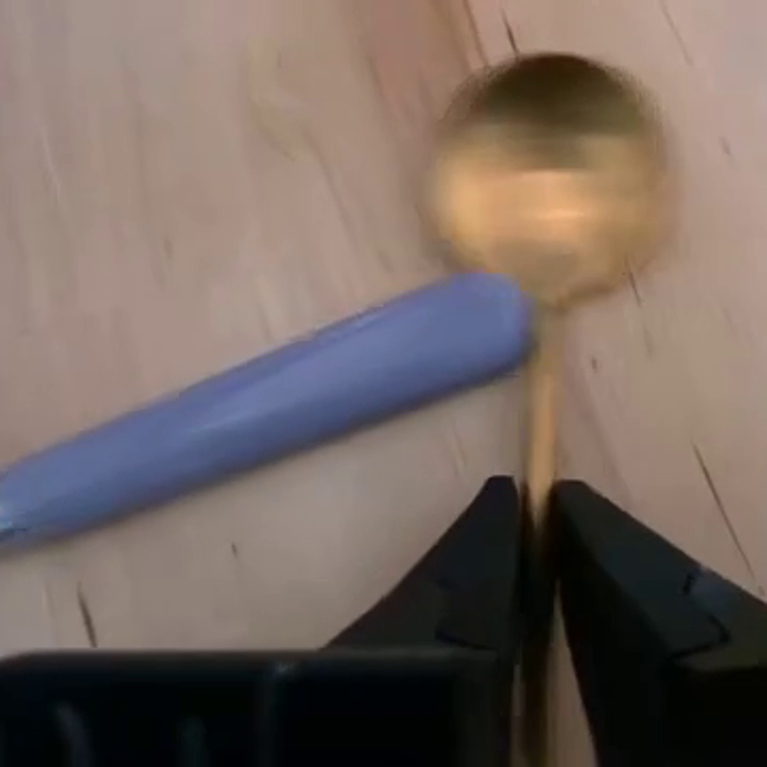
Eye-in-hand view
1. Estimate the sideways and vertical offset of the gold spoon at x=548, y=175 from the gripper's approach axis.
To center the gold spoon at x=548, y=175 on the tool axis, the gripper moves 0.001 m right and 0.048 m up.
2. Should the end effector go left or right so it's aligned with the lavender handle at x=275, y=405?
The lateral correction needed for the lavender handle at x=275, y=405 is to the left.
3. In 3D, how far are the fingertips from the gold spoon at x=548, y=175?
Measured at the fingertips, my distance to the gold spoon at x=548, y=175 is 0.056 m.
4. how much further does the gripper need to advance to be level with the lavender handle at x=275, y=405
Depth-wise, along the approach, the lavender handle at x=275, y=405 lies in front of the fingers by 0.006 m.
